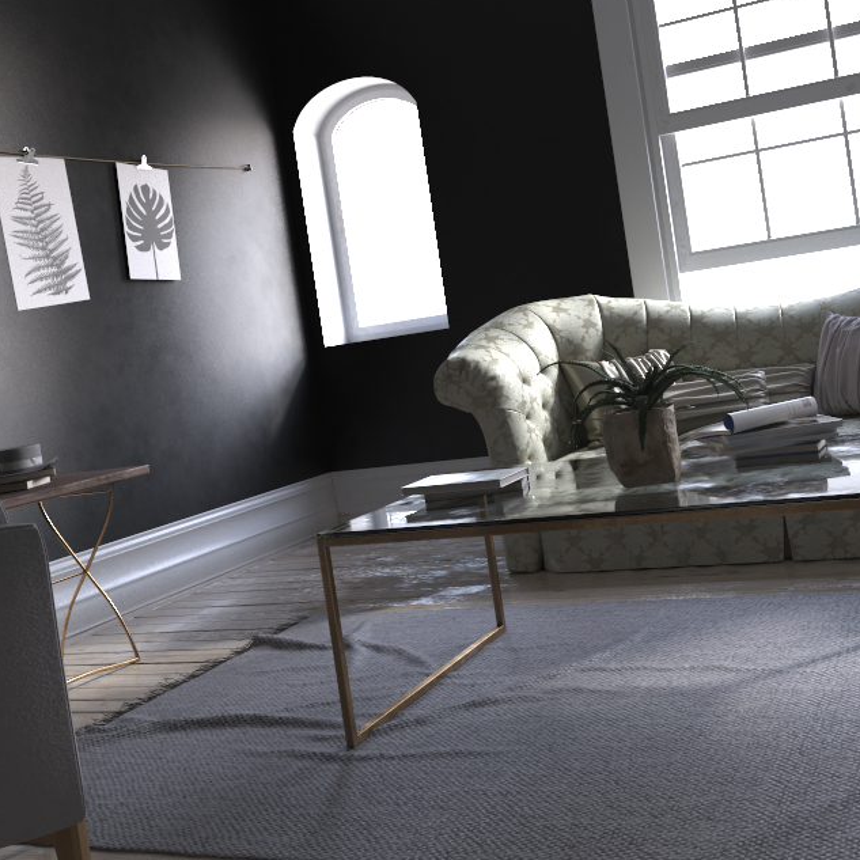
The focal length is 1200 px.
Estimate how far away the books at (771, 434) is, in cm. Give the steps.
Edges: (709, 446), (842, 424)
Actual span: about 38.0 cm
Apparent span = sqrt((842 - 709)^2 + (446 - 424)^2) = 135 px
Depth = focal length * actual span / apparent span = 1200 * 38.0 / 135 = 337.8 cm
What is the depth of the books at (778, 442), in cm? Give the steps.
Edges: (711, 449), (836, 432)
Actual span: about 35.6 cm
Apparent span = sqrt((836 - 711)^2 + (449 - 432)^2) = 126 px
Depth = focal length * actual span / apparent span = 1200 * 35.6 / 126 = 339.0 cm
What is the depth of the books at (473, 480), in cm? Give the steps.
Edges: (402, 491), (528, 477)
Actual span: about 35.8 cm
Apparent span = sqrt((528 - 402)^2 + (491 - 477)^2) = 127 px
Depth = focal length * actual span / apparent span = 1200 * 35.8 / 127 = 338.3 cm
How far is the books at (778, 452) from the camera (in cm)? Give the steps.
Edges: (735, 460), (827, 443)
Actual span: about 26.2 cm
Apparent span = sqrt((827 - 735)^2 + (460 - 443)^2) = 94 px
Depth = focal length * actual span / apparent span = 1200 * 26.2 / 94 = 334.5 cm
